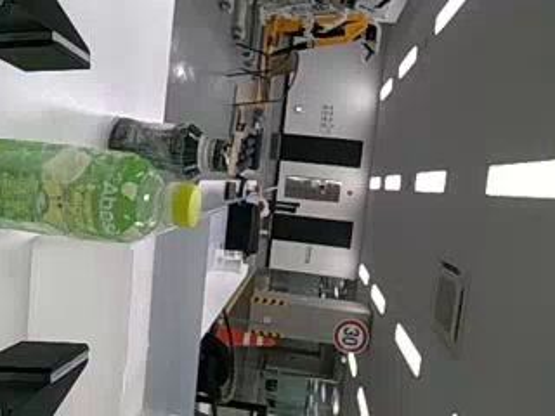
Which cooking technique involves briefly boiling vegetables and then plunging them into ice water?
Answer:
Blanching.
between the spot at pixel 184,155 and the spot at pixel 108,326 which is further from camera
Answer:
the spot at pixel 184,155
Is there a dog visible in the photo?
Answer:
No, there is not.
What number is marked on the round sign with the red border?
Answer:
The number 30.
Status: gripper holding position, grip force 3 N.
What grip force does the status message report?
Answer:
3 N.
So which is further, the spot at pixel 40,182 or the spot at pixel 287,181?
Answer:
the spot at pixel 287,181
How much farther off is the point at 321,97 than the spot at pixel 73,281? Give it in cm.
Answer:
719 cm
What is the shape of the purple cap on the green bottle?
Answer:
The cap on the green bottle is yellow rather than purple, and it is round.
